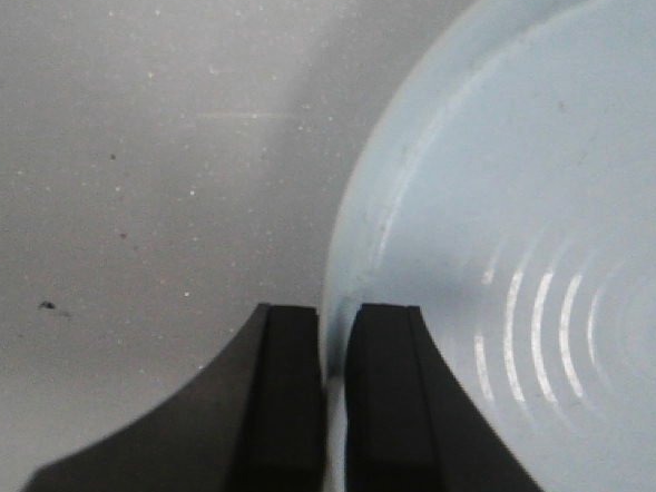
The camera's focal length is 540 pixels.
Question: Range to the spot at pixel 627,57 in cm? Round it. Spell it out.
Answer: Twelve centimetres.

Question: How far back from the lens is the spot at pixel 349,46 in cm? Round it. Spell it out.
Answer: Eleven centimetres.

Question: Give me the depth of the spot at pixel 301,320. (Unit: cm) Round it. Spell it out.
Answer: Eleven centimetres.

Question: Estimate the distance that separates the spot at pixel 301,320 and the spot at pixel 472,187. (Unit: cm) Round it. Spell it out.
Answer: Five centimetres.

